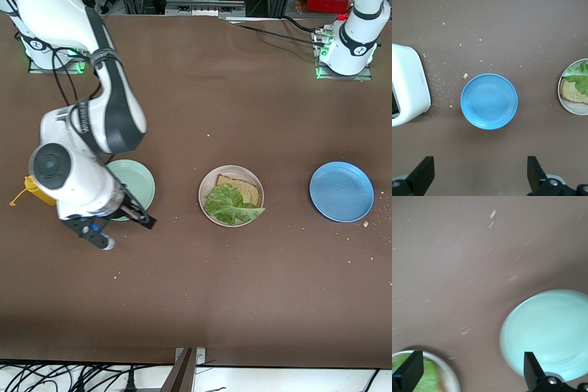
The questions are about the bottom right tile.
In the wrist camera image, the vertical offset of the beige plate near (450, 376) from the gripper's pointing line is 0.169 m down.
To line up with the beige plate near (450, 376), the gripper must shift left.
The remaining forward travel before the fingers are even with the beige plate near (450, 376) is 0.228 m.
